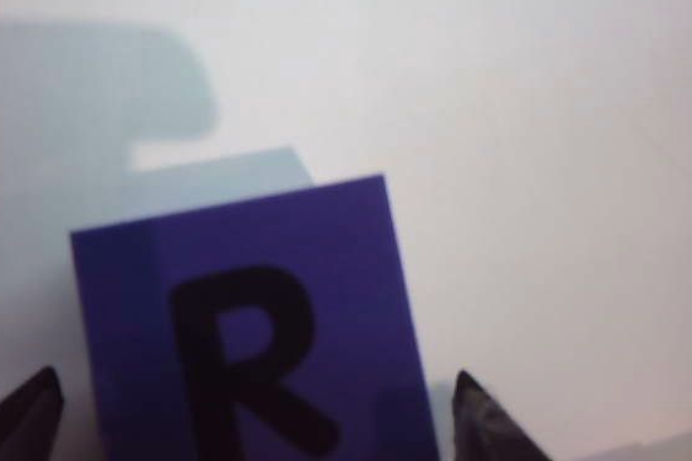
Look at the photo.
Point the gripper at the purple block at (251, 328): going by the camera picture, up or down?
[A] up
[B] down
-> A
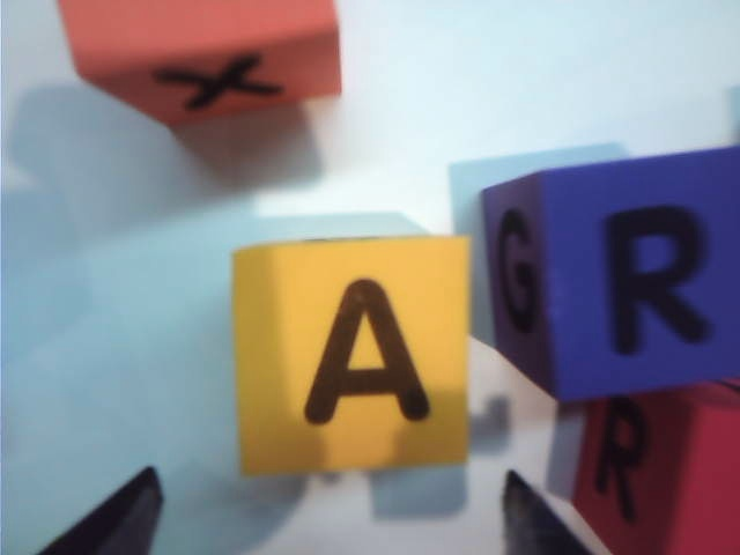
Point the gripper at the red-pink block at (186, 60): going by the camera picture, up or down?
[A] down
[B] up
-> B
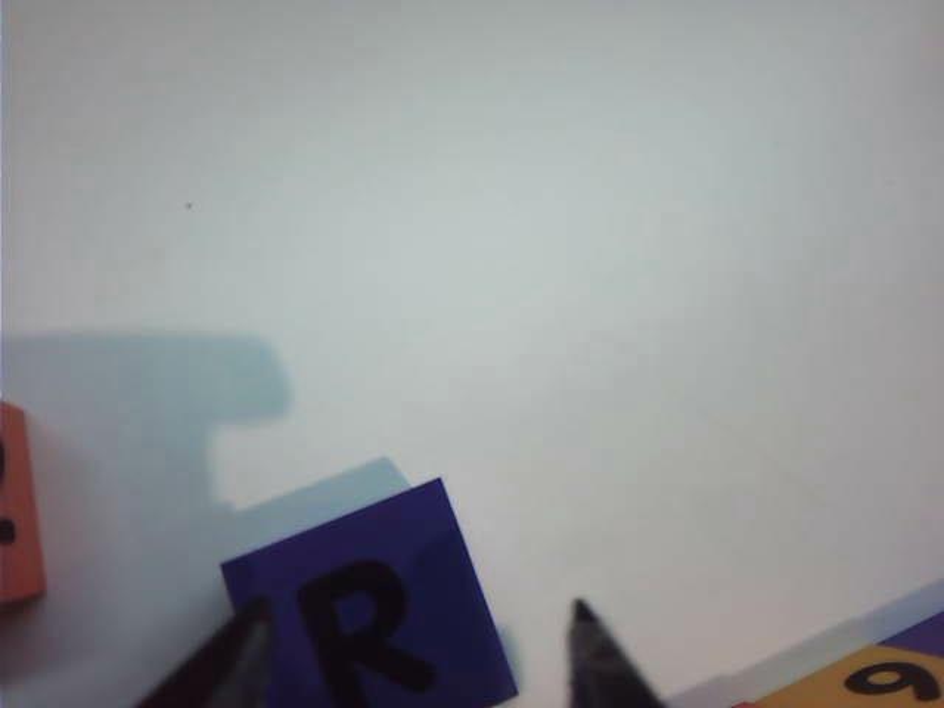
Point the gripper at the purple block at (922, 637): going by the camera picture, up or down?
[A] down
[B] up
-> A
